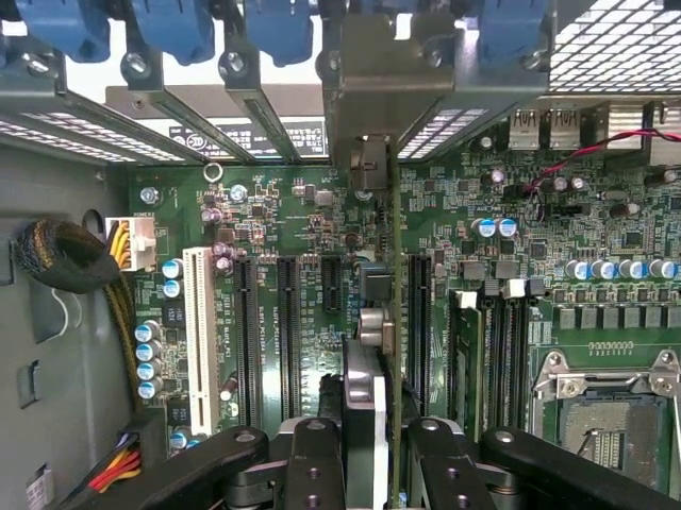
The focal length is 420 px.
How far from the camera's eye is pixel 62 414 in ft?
0.52

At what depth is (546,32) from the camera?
0.09 metres

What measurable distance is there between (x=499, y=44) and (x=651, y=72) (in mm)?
95

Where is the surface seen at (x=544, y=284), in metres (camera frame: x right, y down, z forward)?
(0.090, 0.011, 0.182)

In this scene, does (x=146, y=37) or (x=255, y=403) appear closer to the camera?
(x=146, y=37)

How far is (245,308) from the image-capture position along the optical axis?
197mm

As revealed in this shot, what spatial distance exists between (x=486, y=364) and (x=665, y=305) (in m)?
0.09

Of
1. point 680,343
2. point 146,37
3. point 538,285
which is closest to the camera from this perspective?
point 146,37

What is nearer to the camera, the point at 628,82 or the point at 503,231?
the point at 628,82

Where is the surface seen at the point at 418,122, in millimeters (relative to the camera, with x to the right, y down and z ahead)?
(22, -38, 115)

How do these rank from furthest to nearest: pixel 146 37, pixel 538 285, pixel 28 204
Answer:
pixel 538 285 > pixel 28 204 > pixel 146 37

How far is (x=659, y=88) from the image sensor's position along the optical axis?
6.03 inches

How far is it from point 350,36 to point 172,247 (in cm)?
14.4

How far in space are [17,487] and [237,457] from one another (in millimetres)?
102

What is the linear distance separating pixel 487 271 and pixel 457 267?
0.01 m

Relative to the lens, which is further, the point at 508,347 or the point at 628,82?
the point at 508,347

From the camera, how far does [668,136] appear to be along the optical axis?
135 mm

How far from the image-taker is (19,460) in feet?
0.45

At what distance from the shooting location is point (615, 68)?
0.13 m

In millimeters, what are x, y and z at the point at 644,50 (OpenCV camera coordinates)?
(86, -59, 117)

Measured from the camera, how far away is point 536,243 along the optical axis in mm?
198

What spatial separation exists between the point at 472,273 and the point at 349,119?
11.1 centimetres

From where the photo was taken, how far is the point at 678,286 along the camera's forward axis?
20.0 centimetres
